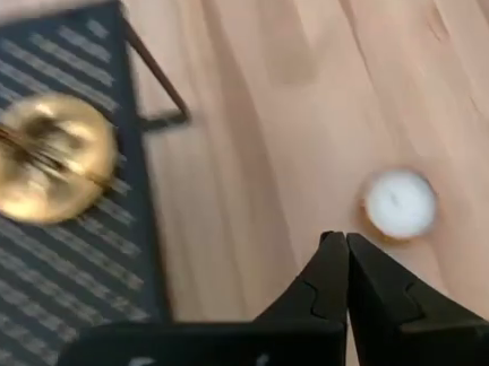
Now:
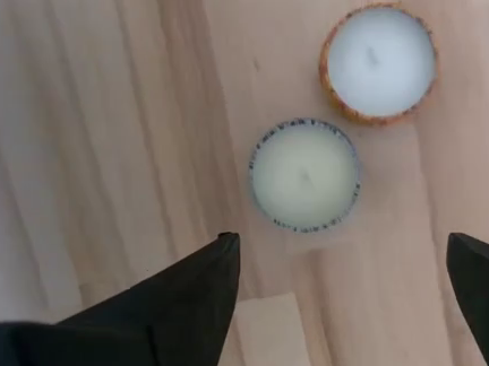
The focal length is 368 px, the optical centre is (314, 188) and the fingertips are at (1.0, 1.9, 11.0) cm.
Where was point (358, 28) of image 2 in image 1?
[383, 183]
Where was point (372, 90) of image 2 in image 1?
[398, 221]
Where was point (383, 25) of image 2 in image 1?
[398, 179]
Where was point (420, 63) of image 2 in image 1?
[425, 200]
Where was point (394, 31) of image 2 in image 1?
[406, 182]
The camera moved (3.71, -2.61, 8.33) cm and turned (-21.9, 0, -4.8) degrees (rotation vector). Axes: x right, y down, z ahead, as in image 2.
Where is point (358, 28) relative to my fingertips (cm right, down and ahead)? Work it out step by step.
In image 1: (383, 183)
Lens distortion: small
Corrected for the turn = (383, 183) rotated by (21.9, 0, 4.8) degrees = (395, 41)
Disparity in x = 395 - 358 = 37 px
Pixels from centre = 395 - 314 = 81 px
Depth = (focal length * move right - pixels from centre * move ahead) / disparity = (368 * 3.71 - 81 * 8.33) / 37 = (1365.28 - 674.73) / 37 = 690.55 / 37 = 18.7 cm
Right of the camera = (x - centre x) * depth / focal length = (358 - 314) * 18.7 / 368 = 2.2 cm
Down from the camera = (y - centre y) * depth / focal length = (28 - 188) * 18.7 / 368 = -8.1 cm
Offset = (right, down, depth) - fingertips = (2.2, -8.1, 18.7) - (1.0, 1.9, 11.0) = (1.2, -10.0, 7.7) cm
Between the fingers? no
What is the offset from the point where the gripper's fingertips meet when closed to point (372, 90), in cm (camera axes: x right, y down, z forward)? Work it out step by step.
In image 1: (398, 221)
Lens distortion: small
Corrected for the turn = (398, 221) rotated by (21.9, 0, 4.8) degrees = (404, 85)
Disparity in x = 404 - 372 = 32 px
Pixels from centre = 404 - 314 = 90 px
Depth = (focal length * move right - pixels from centre * move ahead) / disparity = (368 * 3.71 - 90 * 8.33) / 32 = (1365.28 - 749.7) / 32 = 615.58 / 32 = 19.2 cm
Right of the camera = (x - centre x) * depth / focal length = (372 - 314) * 19.2 / 368 = 3.0 cm
Down from the camera = (y - centre y) * depth / focal length = (90 - 188) * 19.2 / 368 = -5.1 cm
Offset = (right, down, depth) - fingertips = (3.0, -5.1, 19.2) - (1.0, 1.9, 11.0) = (2.0, -7.0, 8.2) cm
Between the fingers? no
